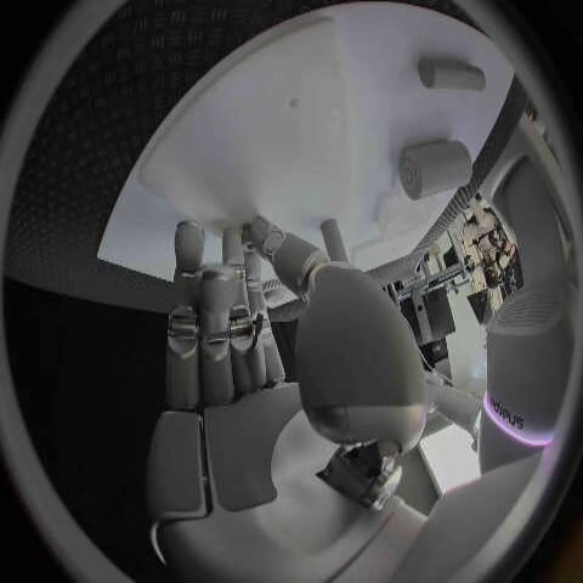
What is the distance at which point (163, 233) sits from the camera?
0.367 ft

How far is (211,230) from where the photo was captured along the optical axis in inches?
4.55

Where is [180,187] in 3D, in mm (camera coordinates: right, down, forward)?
(-62, -48, 75)

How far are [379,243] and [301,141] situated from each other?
19.9 centimetres

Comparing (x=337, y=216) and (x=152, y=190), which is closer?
(x=152, y=190)

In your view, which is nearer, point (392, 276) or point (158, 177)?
point (158, 177)

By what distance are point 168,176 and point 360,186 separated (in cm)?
14.2

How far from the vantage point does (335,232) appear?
133 millimetres

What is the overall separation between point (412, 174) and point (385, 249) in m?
0.189

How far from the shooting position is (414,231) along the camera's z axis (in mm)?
218

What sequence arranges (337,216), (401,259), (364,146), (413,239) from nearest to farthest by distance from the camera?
(364,146)
(337,216)
(413,239)
(401,259)

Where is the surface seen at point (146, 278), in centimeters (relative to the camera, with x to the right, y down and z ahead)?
(-18.5, -1.3, 16.6)

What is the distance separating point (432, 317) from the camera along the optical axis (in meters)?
0.957

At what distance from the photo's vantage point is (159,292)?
0.682 ft

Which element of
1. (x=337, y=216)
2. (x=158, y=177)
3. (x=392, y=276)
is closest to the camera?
(x=158, y=177)

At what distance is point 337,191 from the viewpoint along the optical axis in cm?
11.4

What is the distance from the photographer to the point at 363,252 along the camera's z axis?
23.9cm

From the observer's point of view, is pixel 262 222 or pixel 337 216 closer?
pixel 262 222

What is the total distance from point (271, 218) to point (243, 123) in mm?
66

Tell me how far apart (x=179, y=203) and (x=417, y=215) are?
26.6 cm

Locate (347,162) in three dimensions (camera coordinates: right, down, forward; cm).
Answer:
(4.0, -6.9, 9.2)

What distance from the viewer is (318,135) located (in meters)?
0.073

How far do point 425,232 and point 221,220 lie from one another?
0.340 meters
